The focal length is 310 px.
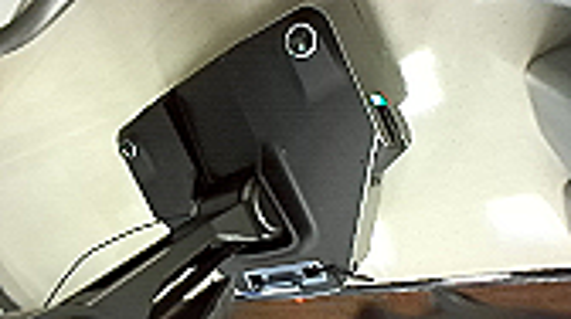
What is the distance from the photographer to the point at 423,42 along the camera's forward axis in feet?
2.274

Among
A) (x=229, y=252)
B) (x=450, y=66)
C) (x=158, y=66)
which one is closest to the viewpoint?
(x=229, y=252)

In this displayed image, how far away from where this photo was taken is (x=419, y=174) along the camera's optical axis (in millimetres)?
813

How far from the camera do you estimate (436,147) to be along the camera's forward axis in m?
0.771

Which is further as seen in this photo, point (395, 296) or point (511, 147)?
point (395, 296)

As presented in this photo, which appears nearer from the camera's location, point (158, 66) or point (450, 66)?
point (450, 66)

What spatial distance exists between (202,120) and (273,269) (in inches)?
14.93

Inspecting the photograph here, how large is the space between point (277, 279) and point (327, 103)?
0.412 m

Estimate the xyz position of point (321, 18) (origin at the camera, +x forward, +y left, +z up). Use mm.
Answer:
(485, -57, 223)

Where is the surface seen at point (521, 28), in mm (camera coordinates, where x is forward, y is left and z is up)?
(622, -481, 266)

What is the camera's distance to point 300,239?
615 mm

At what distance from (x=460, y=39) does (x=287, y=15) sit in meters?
0.410

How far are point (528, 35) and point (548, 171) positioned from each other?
31.5 centimetres

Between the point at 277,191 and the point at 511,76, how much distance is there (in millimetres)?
563

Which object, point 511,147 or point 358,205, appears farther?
point 511,147

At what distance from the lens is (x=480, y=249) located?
0.829 meters

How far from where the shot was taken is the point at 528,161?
0.715m

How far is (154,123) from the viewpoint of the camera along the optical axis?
72.9 cm

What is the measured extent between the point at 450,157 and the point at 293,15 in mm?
534

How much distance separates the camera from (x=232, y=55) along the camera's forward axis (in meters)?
0.576

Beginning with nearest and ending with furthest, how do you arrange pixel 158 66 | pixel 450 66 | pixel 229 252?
pixel 229 252
pixel 450 66
pixel 158 66

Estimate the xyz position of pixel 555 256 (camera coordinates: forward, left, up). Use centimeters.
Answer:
(76.6, -67.7, -24.3)

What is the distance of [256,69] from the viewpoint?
1.847 ft
